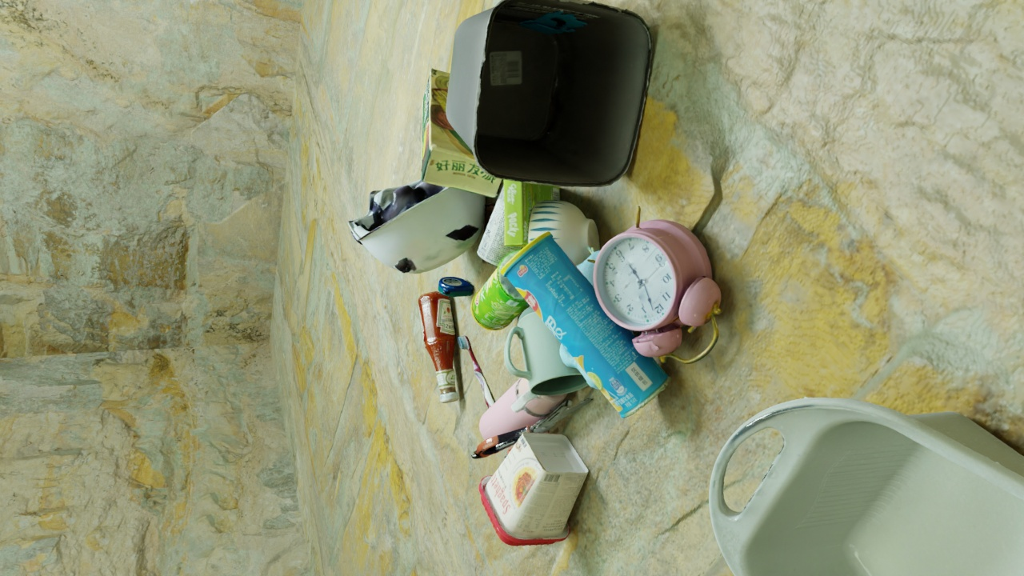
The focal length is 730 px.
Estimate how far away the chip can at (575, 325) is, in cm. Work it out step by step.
Edges: (521, 249), (648, 402)
True size across the line of sight ≈ 21.8 cm
Size in pixels = √((648 − 521)² + (402 − 249)²) = 199 px
Depth = focal length × true size / size in pixels = 730 × 21.8 / 199 = 80.0 cm
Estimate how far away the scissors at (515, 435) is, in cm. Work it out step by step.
Edges: (472, 457), (593, 398)
True size across the line of sight ≈ 18.6 cm
Size in pixels = √((593 − 472)² + (457 − 398)²) = 135 px
Depth = focal length × true size / size in pixels = 730 × 18.6 / 135 = 100.6 cm
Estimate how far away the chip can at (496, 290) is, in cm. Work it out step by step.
Edges: (520, 251), (471, 313)
True size across the line of sight ≈ 11.0 cm
Size in pixels = √((520 − 471)² + (313 − 251)²) = 79 px
Depth = focal length × true size / size in pixels = 730 × 11.0 / 79 = 101.6 cm
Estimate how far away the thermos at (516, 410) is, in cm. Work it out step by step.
Edges: (481, 437), (565, 396)
True size across the line of sight ≈ 13.4 cm
Size in pixels = √((565 − 481)² + (437 − 396)²) = 93 px
Depth = focal length × true size / size in pixels = 730 × 13.4 / 93 = 105.2 cm
